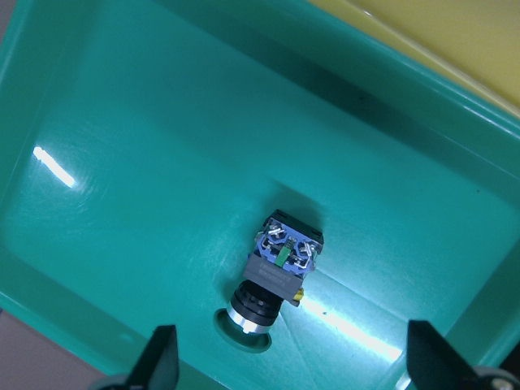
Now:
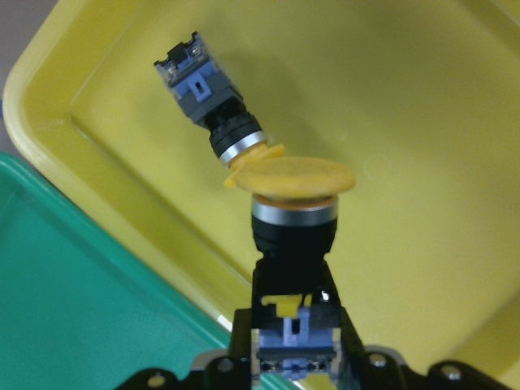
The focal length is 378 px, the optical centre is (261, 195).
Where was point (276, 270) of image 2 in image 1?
out of view
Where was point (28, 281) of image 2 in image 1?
[118, 75]
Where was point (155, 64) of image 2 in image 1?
out of view
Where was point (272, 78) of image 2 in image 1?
out of view
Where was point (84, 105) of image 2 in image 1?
out of view
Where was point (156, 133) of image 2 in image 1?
out of view
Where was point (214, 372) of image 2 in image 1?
on the gripper
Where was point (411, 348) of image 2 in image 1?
out of view
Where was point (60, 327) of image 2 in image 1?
[160, 122]
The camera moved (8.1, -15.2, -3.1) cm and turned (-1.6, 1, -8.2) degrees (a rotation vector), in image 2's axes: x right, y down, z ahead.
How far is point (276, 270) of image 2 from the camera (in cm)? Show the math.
Match in image 1: out of view, so can't triangulate
Estimated depth ≈ 12.7 cm
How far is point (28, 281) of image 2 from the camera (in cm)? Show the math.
Match in image 1: (118, 75)
Lens distortion: small
With the camera's turn undone = (118, 75) rotated by (1.6, -1, 8.2) degrees = (129, 42)
Shift in y = 42 - 281 = -239 px
Pixels from centre = 42 - 195 = -153 px
Depth = (focal length · move down - pixels from centre · move ahead) / shift = (378 · (-15.2) - (-153) · (-3.1)) / (-239) = (-5745.6 - 474.3) / (-239) = -6219.9 / (-239) = 26.0 cm
